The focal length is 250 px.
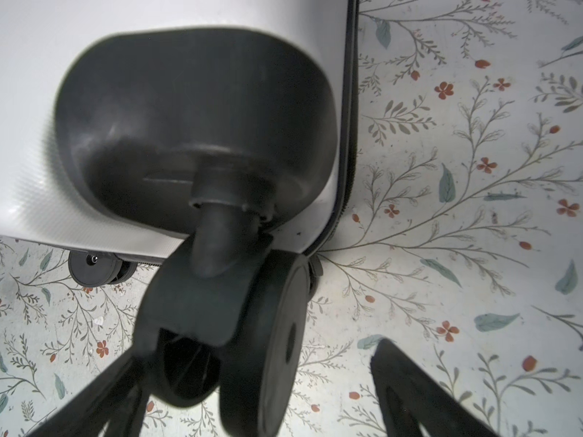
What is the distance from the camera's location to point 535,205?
229mm

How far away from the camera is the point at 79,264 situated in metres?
0.237

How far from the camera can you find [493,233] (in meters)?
0.230

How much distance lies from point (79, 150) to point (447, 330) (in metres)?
0.269

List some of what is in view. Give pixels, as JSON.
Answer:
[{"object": "spinner wheel", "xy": [267, 340]}]

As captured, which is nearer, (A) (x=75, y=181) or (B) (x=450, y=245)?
(A) (x=75, y=181)

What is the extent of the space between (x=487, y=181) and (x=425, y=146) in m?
0.058

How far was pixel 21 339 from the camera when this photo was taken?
292 millimetres

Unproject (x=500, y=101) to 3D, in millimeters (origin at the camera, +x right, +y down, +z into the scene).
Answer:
(191, -102, 248)

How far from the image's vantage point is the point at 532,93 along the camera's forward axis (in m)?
0.244

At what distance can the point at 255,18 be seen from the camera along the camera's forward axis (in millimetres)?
58

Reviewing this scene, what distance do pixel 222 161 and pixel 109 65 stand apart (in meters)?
0.038

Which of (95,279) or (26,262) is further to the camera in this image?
(26,262)

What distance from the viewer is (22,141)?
0.066 m

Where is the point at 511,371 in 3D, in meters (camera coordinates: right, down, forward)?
(0.167, 0.110, 0.212)

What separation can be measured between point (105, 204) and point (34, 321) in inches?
14.92

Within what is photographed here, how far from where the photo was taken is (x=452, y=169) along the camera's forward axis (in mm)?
244

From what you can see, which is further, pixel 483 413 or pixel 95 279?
pixel 95 279
